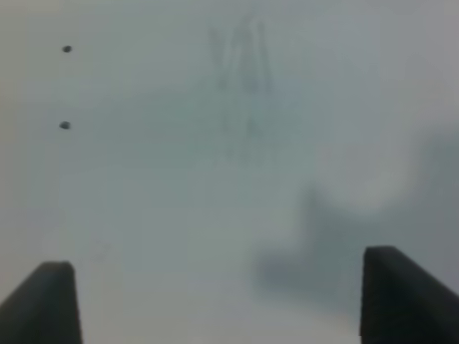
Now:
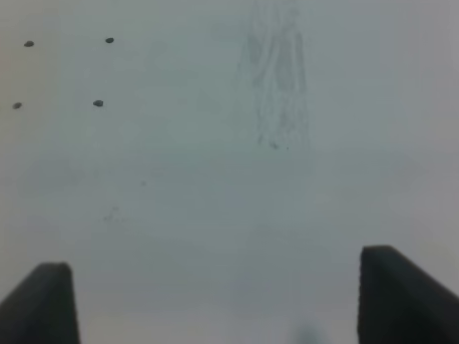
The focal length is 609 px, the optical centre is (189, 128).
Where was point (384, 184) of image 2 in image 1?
[351, 191]
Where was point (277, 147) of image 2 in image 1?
[246, 160]
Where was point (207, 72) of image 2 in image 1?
[171, 79]
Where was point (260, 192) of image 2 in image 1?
[233, 211]
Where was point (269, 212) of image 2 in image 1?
[244, 232]
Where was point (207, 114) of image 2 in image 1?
[176, 129]
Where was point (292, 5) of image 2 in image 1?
out of view
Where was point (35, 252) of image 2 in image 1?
hidden
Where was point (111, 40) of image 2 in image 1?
[69, 49]
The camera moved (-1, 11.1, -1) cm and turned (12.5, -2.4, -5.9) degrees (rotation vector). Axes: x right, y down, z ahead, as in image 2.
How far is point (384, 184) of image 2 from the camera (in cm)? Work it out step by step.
Match in image 1: (351, 191)
Lens distortion: small
With the camera's turn undone = (351, 191) rotated by (-12.5, 2.4, 5.9) degrees = (373, 351)
Disparity in y = 351 - 184 = 167 px
Pixels from centre = 351 - 128 = 223 px
Depth = (focal length × move down - pixels from centre × move ahead) / disparity = (609 × 11.1 - 223 × (-1)) / 167 = (6759.9 - (-223)) / 167 = 6982.9 / 167 = 41.8 cm
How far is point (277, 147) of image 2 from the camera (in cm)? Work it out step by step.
Match in image 1: (246, 160)
Lens distortion: small
With the camera's turn undone = (246, 160) rotated by (-12.5, 2.4, 5.9) degrees = (264, 305)
Disparity in y = 305 - 147 = 158 px
Pixels from centre = 305 - 128 = 177 px
Depth = (focal length × move down - pixels from centre × move ahead) / disparity = (609 × 11.1 - 177 × (-1)) / 158 = (6759.9 - (-177)) / 158 = 6936.9 / 158 = 43.9 cm
